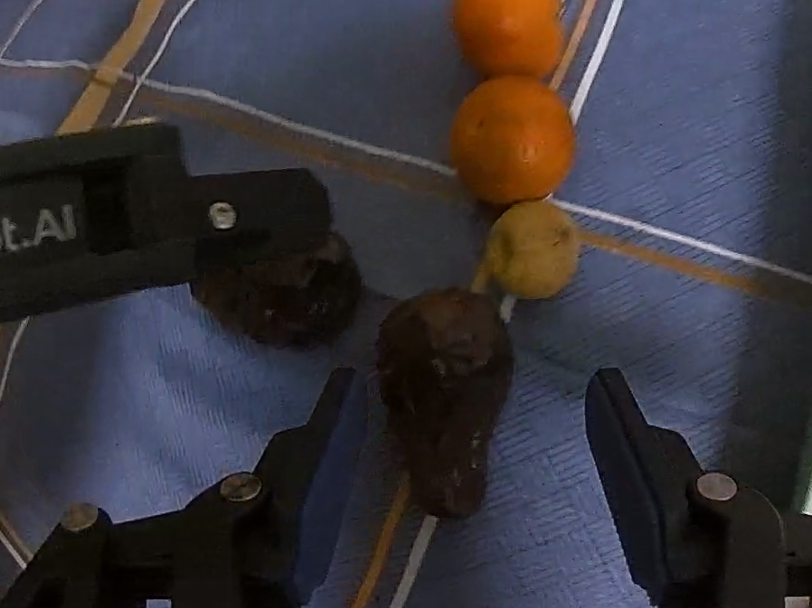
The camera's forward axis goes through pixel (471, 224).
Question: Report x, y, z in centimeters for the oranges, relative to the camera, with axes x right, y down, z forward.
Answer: (1.1, -6.3, 15.2)

